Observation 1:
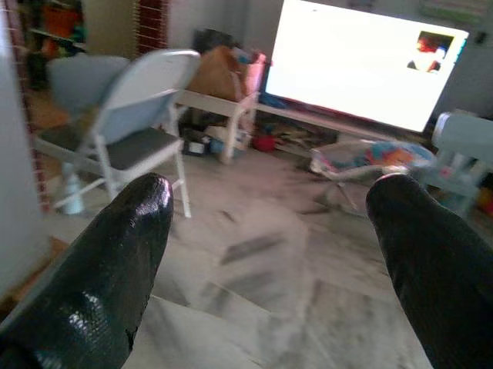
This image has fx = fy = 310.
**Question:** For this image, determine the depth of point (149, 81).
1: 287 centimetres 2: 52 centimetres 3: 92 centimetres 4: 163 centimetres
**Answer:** 3: 92 centimetres

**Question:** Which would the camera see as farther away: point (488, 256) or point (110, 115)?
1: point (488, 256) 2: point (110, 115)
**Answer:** 2: point (110, 115)

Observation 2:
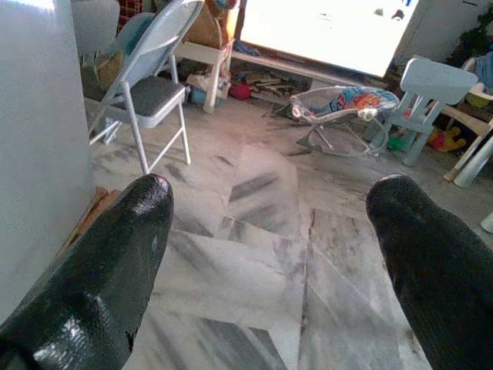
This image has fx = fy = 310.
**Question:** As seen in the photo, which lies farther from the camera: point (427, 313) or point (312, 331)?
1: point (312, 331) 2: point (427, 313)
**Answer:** 1: point (312, 331)

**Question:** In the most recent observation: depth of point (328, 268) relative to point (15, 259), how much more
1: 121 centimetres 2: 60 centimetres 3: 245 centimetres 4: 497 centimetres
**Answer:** 2: 60 centimetres

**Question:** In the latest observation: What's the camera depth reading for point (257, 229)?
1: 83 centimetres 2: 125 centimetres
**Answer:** 2: 125 centimetres

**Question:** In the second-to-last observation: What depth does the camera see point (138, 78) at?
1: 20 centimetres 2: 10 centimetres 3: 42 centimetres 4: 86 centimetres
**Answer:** 4: 86 centimetres

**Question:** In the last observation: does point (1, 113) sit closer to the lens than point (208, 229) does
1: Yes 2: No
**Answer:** 1: Yes

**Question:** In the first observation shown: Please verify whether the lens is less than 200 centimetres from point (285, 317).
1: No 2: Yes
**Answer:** 2: Yes

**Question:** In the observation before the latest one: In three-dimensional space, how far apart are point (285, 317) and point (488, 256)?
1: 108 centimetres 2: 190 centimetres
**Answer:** 1: 108 centimetres

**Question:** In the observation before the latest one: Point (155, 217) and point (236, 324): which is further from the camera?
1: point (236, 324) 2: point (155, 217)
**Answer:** 1: point (236, 324)

